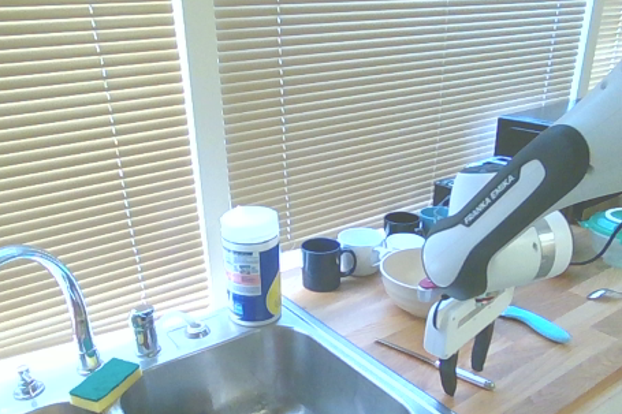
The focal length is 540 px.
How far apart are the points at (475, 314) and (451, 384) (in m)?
0.114
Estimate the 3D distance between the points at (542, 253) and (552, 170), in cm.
16.6
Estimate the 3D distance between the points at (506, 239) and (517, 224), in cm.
2.4
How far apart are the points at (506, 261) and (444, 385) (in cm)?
28.7
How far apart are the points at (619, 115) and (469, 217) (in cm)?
17.1
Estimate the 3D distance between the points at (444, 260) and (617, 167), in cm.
20.0
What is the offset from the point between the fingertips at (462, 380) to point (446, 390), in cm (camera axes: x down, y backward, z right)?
0.7, 3.1, -3.6
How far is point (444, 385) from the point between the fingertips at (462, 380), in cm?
5.2
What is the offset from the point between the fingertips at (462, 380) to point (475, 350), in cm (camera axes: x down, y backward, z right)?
-4.5, -1.4, 2.5
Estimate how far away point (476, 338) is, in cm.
85.7
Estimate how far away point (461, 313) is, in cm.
74.3
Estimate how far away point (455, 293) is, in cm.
62.2
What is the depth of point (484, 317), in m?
0.800
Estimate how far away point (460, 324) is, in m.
0.756
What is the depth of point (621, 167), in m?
0.459
